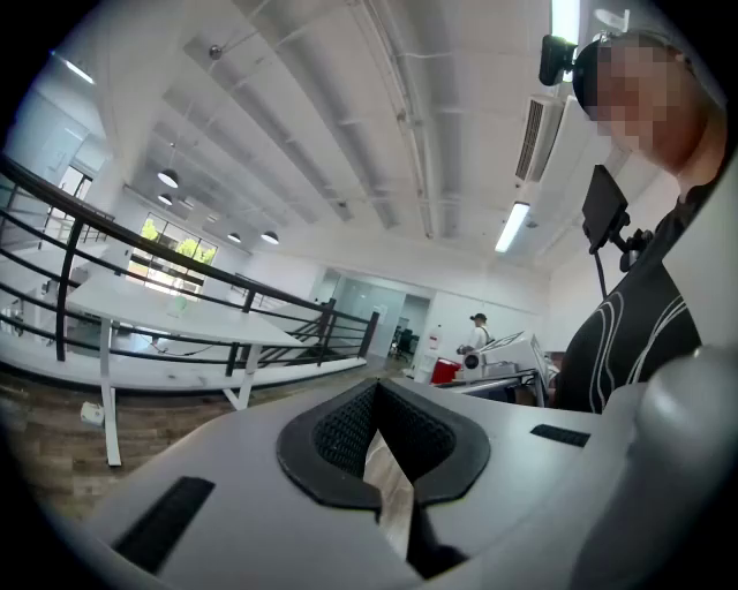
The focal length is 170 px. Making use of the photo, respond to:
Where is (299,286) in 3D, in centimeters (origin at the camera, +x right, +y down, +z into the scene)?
(-254.1, -28.5, 564.3)

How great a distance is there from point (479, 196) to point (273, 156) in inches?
180.51

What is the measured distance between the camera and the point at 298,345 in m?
1.11

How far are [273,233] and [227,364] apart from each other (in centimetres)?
455.4

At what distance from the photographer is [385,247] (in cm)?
483.0

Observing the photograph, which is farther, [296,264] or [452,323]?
[296,264]

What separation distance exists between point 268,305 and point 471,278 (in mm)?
7051

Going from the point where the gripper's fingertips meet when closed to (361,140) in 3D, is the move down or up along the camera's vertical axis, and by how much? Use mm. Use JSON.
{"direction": "up", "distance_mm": 2722}

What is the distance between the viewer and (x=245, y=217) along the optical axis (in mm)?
6000

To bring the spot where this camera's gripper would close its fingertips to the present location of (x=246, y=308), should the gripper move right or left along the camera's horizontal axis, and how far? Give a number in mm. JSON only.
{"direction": "left", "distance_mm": 1198}

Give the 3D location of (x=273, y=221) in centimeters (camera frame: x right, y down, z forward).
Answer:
(-396.7, -289.1, 606.5)

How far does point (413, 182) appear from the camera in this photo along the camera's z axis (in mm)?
2721

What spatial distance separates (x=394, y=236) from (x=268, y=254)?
17.485ft

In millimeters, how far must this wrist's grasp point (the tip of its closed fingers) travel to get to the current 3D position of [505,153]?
3095

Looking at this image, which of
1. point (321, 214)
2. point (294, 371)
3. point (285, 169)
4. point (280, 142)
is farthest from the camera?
point (321, 214)

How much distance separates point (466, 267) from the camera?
389.8 centimetres

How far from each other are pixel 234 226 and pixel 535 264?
1039.5 cm

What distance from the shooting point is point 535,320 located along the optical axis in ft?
9.85

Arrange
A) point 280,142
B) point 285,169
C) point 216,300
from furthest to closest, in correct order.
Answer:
1. point 285,169
2. point 280,142
3. point 216,300

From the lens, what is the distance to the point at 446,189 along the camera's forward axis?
2.81 meters

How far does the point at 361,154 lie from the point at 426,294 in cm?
473.8

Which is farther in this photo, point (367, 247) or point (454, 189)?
point (367, 247)

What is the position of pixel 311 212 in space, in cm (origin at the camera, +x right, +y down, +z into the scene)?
(-216.1, -285.6, 554.6)

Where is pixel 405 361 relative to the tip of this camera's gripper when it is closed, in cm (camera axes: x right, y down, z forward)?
(119.1, 252.8, 635.3)

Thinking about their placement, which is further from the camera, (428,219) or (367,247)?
(367,247)

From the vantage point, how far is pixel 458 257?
13.266 ft

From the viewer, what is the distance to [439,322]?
369.1cm
